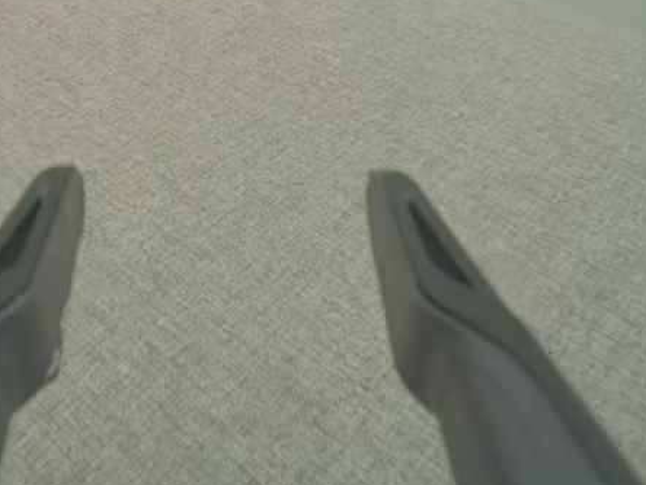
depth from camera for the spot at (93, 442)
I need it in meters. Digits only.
0.168
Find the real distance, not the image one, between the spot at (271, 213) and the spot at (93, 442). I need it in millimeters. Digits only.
83
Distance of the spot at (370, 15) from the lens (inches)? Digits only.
12.2
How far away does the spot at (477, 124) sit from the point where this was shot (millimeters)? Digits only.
257
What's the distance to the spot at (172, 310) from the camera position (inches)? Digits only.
7.6
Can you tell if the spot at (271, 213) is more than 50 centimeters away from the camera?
No.
